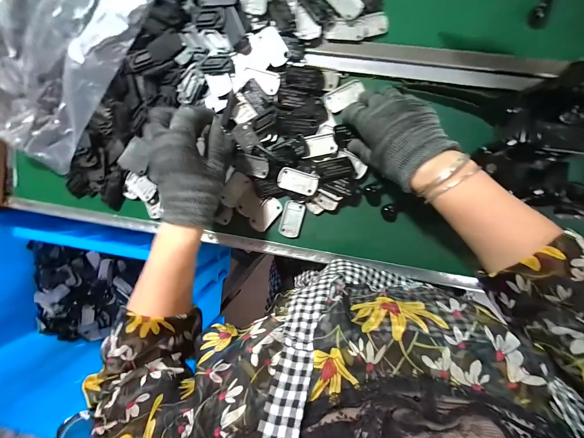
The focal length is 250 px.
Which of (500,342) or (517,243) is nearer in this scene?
(500,342)

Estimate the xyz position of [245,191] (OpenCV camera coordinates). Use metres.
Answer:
(-0.068, -0.040, 0.358)

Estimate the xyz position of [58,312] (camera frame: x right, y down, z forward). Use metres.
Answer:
(-0.610, 0.244, 0.641)

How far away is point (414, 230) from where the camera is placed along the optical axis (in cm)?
34.0

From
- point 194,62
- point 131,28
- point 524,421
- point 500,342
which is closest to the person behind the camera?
point 524,421

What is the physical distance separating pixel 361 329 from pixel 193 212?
19.6cm

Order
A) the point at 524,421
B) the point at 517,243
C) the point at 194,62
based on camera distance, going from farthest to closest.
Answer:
the point at 194,62, the point at 517,243, the point at 524,421

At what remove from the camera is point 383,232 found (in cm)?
37.0

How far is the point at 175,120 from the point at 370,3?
0.293 m

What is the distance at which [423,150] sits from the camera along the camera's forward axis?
0.239 metres

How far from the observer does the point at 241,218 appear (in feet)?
1.195

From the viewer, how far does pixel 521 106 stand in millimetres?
289

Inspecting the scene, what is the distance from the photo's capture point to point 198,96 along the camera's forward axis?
1.142 ft

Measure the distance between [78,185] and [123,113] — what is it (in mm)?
133

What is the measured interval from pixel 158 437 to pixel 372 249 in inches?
12.62

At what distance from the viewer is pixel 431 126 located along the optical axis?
0.249 metres

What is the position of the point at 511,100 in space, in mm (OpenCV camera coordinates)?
(271, -147, 303)

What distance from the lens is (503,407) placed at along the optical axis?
0.156 meters

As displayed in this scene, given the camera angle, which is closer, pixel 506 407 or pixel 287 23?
pixel 506 407

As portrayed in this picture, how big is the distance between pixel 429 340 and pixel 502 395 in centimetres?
4.8

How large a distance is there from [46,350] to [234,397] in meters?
0.748

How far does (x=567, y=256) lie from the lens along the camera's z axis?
0.211m

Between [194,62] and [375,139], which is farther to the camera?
[194,62]
